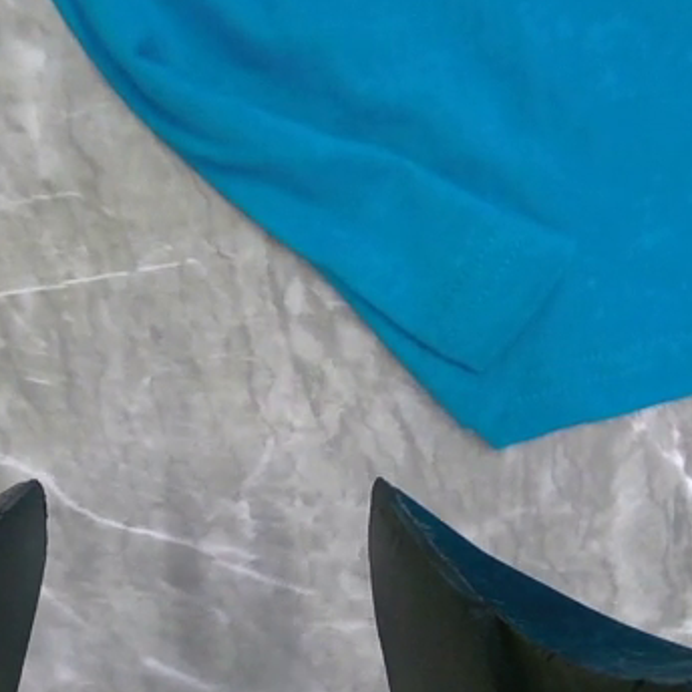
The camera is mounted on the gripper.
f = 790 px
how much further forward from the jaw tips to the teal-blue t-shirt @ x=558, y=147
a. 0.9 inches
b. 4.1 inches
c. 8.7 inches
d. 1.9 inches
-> b. 4.1 inches
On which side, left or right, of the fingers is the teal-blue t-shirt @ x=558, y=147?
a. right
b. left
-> a. right
